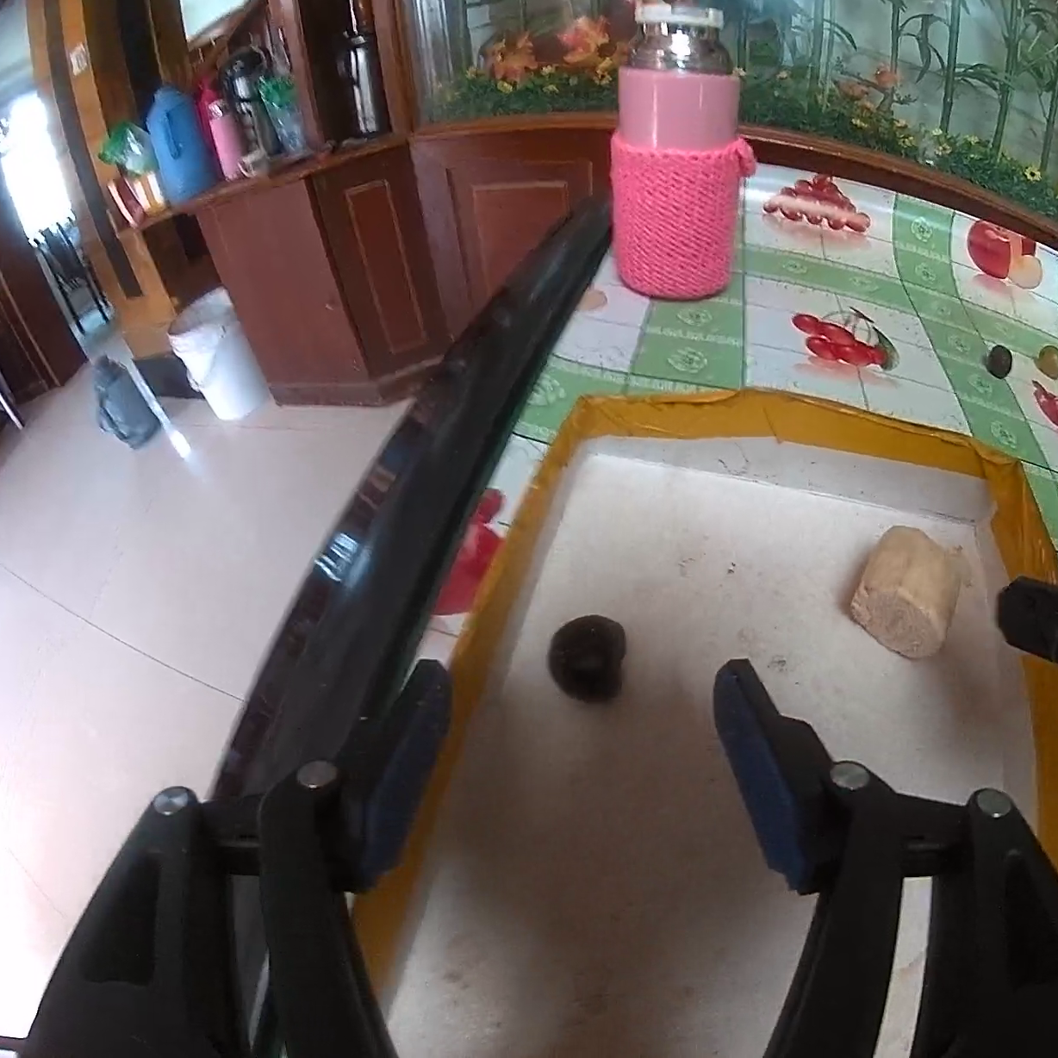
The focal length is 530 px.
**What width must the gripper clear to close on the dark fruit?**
23 millimetres

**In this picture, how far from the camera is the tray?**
182 millimetres

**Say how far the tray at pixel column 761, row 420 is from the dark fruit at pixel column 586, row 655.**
105 millimetres

